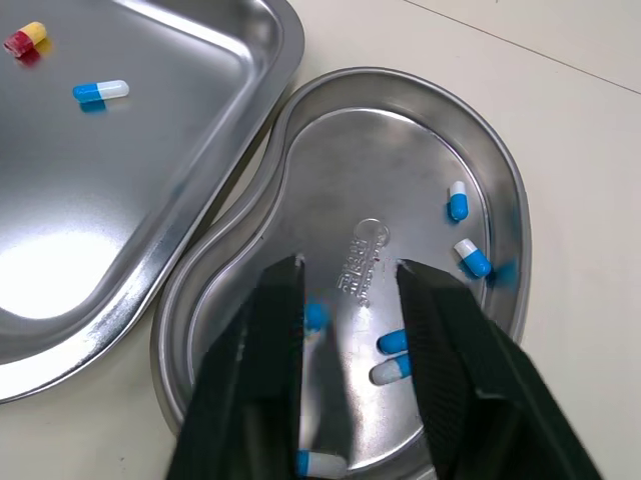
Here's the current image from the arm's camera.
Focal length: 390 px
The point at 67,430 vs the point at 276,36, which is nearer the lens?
The point at 67,430
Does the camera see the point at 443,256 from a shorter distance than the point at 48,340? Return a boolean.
False
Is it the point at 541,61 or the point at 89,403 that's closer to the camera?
The point at 89,403
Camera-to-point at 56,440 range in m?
0.123 m
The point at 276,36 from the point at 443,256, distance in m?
0.136 m
